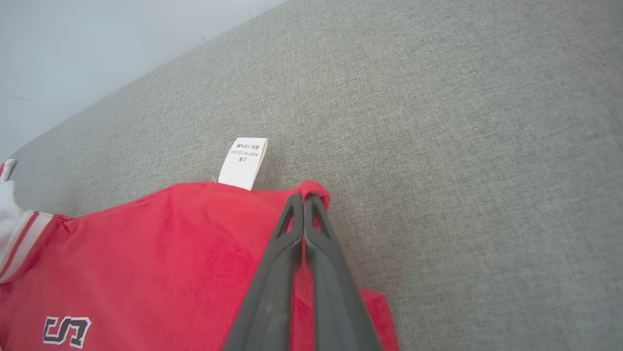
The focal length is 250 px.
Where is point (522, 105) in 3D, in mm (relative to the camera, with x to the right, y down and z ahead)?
(117, -39, 133)

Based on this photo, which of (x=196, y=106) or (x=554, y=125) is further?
(x=196, y=106)

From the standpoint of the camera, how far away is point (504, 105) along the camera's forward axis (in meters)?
0.136

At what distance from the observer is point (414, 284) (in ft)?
0.396

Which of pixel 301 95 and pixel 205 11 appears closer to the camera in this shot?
pixel 301 95

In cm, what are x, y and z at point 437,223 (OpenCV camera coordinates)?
(6.5, 2.5, 12.6)

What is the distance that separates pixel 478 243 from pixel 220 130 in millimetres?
194

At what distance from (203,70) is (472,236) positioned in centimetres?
27.9

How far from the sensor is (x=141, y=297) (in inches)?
6.20

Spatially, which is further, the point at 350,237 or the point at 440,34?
the point at 440,34

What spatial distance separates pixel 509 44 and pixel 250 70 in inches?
7.80

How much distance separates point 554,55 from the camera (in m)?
0.138

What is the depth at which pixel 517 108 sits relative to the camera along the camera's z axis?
13.3 centimetres

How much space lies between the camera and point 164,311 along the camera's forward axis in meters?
0.149

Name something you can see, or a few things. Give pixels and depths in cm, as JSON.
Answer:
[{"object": "white care label", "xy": [243, 163], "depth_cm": 14.3}]

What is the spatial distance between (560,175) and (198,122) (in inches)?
9.86

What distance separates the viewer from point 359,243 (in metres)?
0.134

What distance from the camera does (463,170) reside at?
0.427 ft
